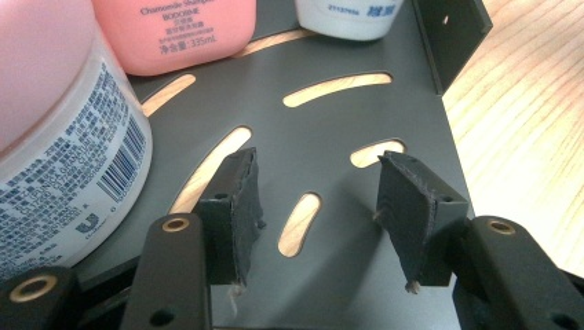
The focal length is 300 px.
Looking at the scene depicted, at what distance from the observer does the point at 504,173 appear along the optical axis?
12.7 cm

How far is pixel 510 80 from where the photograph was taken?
0.156 metres

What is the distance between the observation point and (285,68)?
0.476ft

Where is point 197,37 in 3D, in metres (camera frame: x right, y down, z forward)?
(-0.039, -0.052, 0.122)

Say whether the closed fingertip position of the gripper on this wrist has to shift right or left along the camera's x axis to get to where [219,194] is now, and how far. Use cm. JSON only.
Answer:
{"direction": "left", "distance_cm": 2.6}

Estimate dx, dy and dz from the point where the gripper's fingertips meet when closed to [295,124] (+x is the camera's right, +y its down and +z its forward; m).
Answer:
(-0.008, -0.025, 0.015)

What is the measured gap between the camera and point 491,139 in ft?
0.444

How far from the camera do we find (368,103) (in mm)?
137

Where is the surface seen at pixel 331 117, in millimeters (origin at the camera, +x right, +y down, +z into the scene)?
(17, -21, 132)

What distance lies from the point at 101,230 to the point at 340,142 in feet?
0.300

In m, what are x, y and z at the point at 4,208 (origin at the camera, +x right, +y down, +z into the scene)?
(-0.060, 0.009, 0.062)

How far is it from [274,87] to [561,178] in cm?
13.1

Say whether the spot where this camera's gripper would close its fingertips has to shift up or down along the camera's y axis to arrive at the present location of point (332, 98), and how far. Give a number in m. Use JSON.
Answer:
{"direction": "up", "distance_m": 0.038}

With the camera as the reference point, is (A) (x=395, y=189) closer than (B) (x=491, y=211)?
Yes

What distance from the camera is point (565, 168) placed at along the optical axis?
0.430ft

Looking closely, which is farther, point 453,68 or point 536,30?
point 536,30

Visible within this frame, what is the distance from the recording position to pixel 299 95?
0.449 ft

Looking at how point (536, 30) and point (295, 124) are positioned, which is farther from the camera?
point (536, 30)

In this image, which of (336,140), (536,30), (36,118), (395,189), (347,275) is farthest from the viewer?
(536,30)

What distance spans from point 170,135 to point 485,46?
176 millimetres

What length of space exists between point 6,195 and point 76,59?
0.032 meters

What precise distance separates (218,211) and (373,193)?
0.068 metres

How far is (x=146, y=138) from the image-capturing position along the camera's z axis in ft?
0.348

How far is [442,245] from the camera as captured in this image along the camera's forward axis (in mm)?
62

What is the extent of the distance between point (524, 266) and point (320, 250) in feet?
0.208

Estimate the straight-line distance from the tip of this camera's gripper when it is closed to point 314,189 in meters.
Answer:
0.002

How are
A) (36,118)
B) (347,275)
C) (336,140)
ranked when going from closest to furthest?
(36,118) → (347,275) → (336,140)
